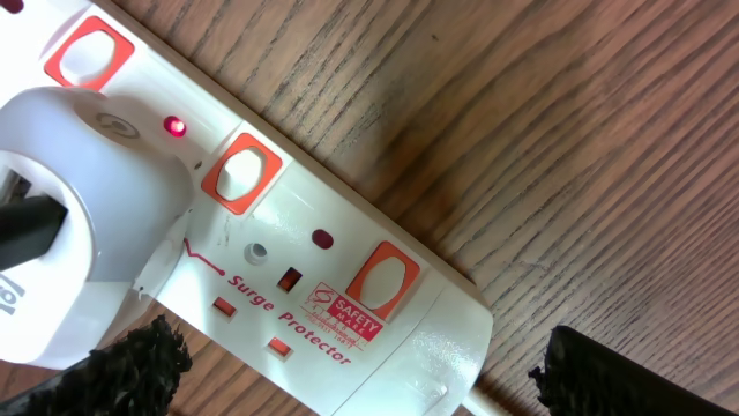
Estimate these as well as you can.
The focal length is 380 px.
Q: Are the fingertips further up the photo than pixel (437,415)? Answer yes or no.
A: Yes.
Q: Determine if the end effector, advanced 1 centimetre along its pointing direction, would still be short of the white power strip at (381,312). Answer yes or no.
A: yes
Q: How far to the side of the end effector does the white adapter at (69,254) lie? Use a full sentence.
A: The left/right displacement of the white adapter at (69,254) relative to the tool tip is 66 millimetres to the left.
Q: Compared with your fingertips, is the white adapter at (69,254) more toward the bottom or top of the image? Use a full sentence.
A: The white adapter at (69,254) is nearer the top of the image than the fingertips.
